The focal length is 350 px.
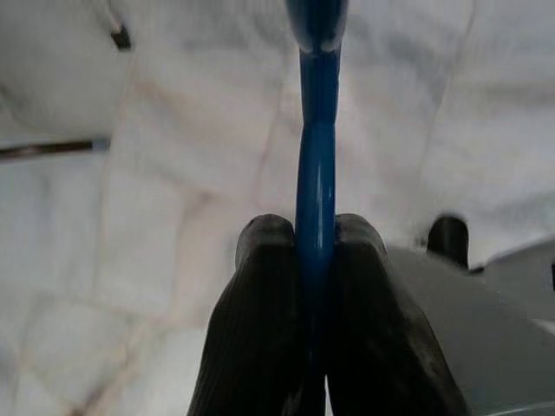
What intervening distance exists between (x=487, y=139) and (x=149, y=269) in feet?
2.15

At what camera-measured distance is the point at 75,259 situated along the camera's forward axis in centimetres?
65.1

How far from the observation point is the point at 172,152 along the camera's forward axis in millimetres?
636

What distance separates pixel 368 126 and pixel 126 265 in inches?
20.05

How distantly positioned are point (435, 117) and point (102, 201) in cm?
62.0

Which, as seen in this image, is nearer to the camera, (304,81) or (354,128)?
(304,81)

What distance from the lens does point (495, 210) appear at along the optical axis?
639 millimetres

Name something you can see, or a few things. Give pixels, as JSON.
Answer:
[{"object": "blue hanger", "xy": [316, 164]}]

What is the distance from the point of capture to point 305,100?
8.3 cm

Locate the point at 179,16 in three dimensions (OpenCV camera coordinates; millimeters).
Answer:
(-182, -339, 619)

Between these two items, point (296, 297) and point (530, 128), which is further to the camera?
point (530, 128)

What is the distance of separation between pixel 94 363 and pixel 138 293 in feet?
0.53

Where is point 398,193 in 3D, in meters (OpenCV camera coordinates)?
(0.208, -0.026, 0.634)

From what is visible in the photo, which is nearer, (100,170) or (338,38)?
(338,38)

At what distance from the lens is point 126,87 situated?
2.065 feet

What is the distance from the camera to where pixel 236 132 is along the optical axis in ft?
2.07

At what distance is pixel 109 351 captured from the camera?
661 millimetres

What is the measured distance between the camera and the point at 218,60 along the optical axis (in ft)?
2.04
